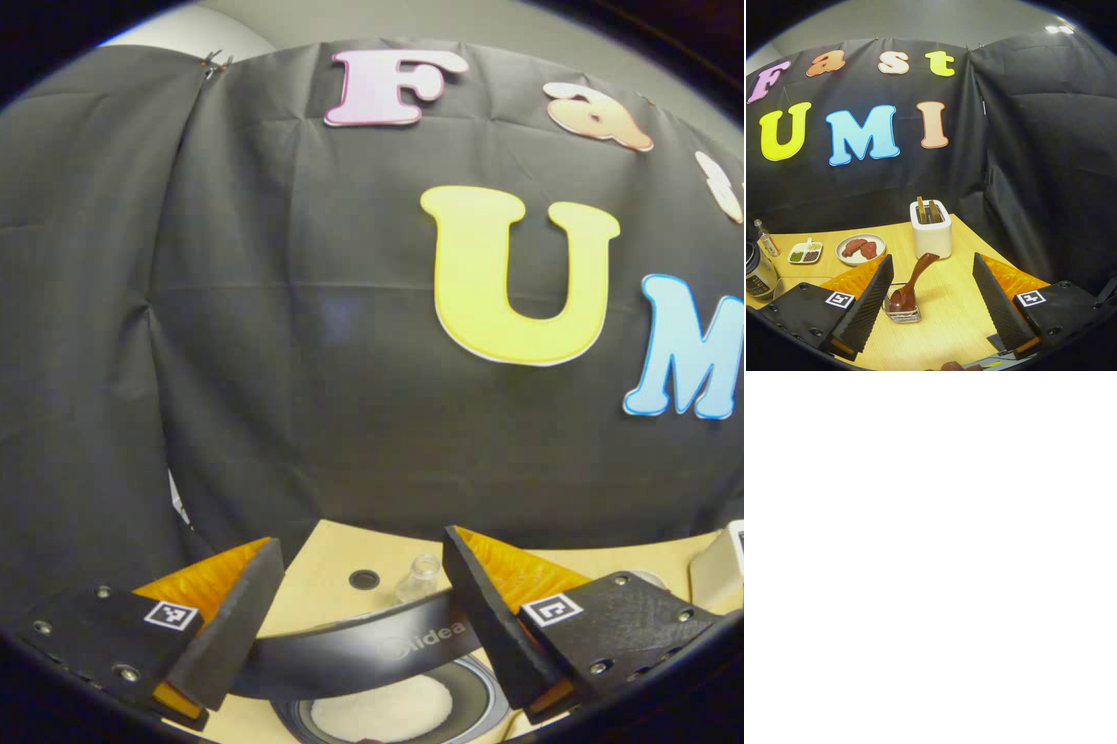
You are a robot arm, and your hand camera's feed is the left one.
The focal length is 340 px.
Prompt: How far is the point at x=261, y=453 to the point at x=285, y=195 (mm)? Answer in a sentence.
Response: Measured in 3D, the distance from the point at x=261, y=453 to the point at x=285, y=195 is 642 mm.

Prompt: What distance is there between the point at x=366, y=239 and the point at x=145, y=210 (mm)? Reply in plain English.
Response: Straight-line distance, the point at x=366, y=239 to the point at x=145, y=210: 523 mm.

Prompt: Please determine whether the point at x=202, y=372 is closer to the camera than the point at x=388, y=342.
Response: No

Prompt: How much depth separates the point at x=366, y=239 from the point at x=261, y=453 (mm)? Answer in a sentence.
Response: From the viewpoint, the point at x=261, y=453 is farther than the point at x=366, y=239 by approximately 166 mm.

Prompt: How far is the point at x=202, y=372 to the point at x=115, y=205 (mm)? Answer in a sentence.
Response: In the real scene, the point at x=202, y=372 and the point at x=115, y=205 are separated by 492 mm, point to point.

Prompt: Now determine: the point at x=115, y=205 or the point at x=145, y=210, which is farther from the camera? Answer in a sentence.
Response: Of the point at x=115, y=205 and the point at x=145, y=210, the one farther from the camera is the point at x=145, y=210.

